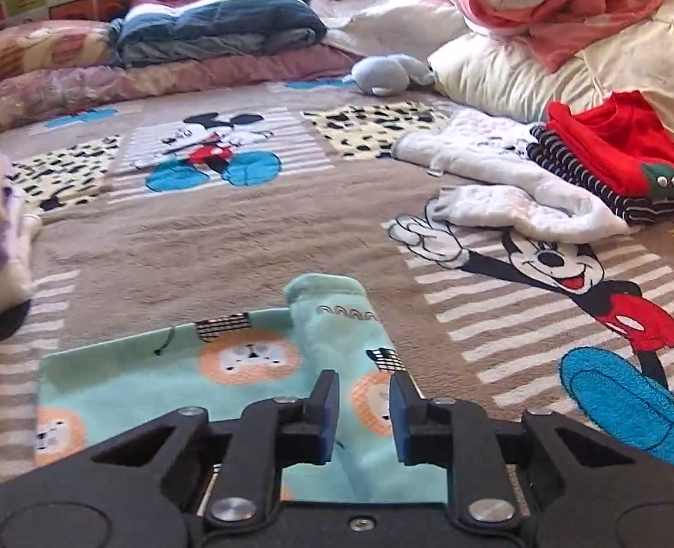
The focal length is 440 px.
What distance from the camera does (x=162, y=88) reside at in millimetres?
943

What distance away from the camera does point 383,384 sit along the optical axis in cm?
24.6

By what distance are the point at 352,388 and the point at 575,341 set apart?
0.184m

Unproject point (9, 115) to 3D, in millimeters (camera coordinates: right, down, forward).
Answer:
(-861, -410, 846)

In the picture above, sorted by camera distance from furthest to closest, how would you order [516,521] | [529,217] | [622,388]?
[529,217] > [622,388] > [516,521]

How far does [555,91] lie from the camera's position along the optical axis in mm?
621

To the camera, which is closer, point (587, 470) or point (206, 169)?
point (587, 470)

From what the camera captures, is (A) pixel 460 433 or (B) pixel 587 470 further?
(A) pixel 460 433

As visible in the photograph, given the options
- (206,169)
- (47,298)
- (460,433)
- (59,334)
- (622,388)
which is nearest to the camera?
(460,433)

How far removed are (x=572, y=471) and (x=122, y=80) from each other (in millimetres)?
1149

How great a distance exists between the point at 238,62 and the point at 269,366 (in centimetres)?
95.4

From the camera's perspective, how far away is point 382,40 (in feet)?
3.448

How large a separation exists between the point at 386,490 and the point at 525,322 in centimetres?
18.8

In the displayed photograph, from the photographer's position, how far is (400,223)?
0.432m

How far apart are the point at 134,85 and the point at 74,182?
518 millimetres

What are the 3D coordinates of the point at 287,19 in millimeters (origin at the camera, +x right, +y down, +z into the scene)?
(-137, -667, 1006)

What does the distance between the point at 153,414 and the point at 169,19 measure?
1067mm

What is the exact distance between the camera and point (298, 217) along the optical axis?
1.437 ft

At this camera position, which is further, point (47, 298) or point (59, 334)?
point (47, 298)

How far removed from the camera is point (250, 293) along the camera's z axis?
1.132 ft

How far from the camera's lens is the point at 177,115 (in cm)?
79.3

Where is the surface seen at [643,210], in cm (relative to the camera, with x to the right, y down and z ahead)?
(35.5, -7.6, 41.5)

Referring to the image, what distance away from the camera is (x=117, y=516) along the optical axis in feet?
0.172
